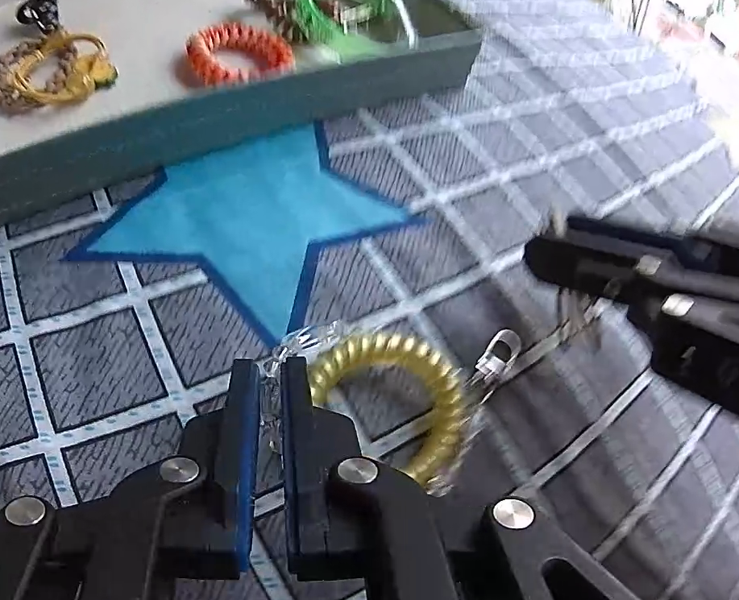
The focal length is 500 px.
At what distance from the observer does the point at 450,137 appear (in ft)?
0.782

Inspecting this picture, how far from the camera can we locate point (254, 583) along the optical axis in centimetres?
12.0

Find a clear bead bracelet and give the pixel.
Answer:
(307,337)

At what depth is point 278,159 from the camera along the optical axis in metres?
0.200

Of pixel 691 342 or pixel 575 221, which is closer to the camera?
pixel 691 342

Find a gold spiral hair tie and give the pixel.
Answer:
[378, 349]

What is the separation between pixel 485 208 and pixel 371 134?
6.3cm

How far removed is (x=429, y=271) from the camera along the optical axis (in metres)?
0.191

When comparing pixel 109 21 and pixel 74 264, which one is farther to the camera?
pixel 109 21

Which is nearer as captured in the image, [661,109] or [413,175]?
[413,175]

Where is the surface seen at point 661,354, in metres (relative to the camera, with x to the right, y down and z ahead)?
(0.070, 0.015, 0.104)

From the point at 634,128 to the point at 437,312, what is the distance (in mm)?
244

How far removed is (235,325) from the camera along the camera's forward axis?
158mm

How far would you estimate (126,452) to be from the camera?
127 mm

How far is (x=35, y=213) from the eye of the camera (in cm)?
15.4

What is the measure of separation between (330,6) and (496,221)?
15.2 cm

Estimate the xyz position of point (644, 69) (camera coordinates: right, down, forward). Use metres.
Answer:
(0.272, -0.202, 0.383)

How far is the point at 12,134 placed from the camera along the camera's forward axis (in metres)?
0.167

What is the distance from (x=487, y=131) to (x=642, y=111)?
181 mm
